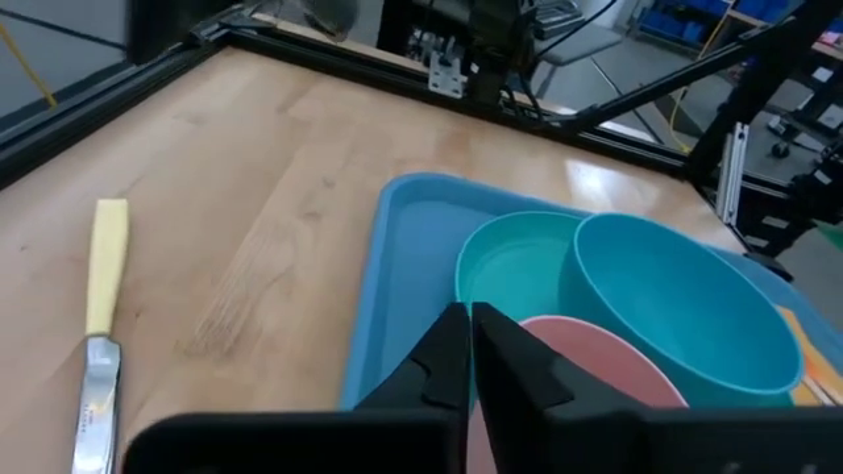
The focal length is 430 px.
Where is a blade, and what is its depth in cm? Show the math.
Pixel: (98, 414)
Edge pixels: (81, 404), (115, 408)
Span in the image = sqrt((115 - 81)^2 + (408 - 404)^2) = 34 px
True span: about 1.6 cm
Depth = focal length * true span / span in the image = 430 * 1.6 / 34 = 20.2 cm
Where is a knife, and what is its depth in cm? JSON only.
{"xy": [95, 448], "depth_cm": 19.3}
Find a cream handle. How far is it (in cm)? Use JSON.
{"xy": [109, 236], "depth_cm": 28.1}
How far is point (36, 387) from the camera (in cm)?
20.6
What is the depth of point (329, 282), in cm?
31.2
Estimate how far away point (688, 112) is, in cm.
419.1
